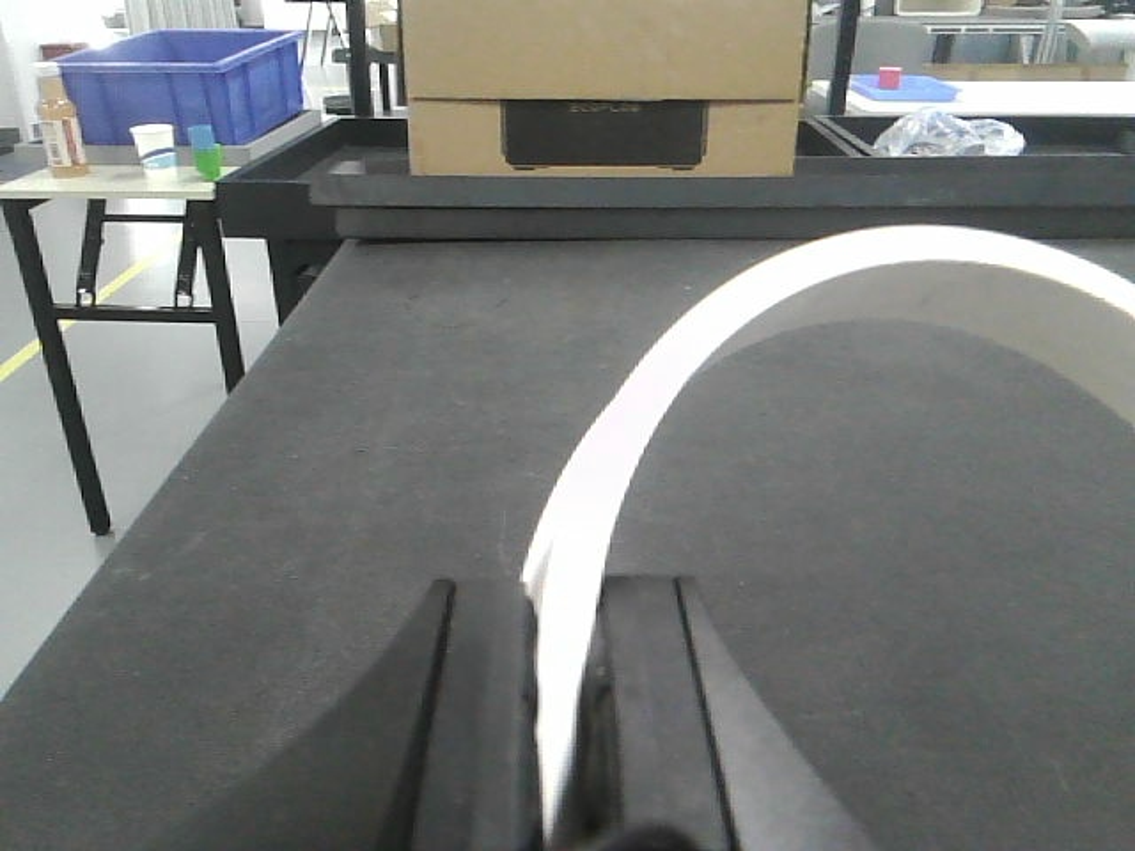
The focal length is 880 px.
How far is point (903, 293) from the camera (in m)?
0.158
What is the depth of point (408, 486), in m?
0.588
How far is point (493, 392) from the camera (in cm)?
71.3
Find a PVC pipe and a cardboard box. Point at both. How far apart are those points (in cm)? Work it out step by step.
PVC pipe: at (747, 312), depth ≈ 13.7 cm
Cardboard box: at (603, 80), depth ≈ 101.5 cm
Offset in the image plane ≈ 33.6 cm
Depth offset = 101.5 - 13.7 = 87.8 cm
Distance = √(offset in the image plane² + depth offset²) = √(33.6² + 87.8²) = 94.0 cm
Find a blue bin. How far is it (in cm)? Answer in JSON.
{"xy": [180, 80], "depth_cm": 157.5}
